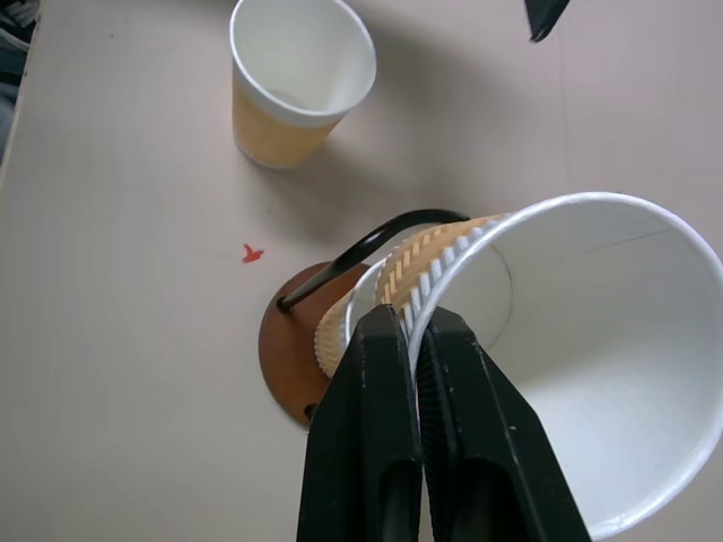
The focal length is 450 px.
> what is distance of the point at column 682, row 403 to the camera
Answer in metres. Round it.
Around 0.09 metres.
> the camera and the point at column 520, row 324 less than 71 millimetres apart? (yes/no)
No.
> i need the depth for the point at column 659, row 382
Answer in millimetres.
Around 98 millimetres.
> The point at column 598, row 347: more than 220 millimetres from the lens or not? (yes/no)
No.
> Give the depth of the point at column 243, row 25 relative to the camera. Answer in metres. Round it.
Around 0.21 metres.
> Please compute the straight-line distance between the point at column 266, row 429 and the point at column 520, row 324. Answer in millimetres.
Around 168 millimetres.
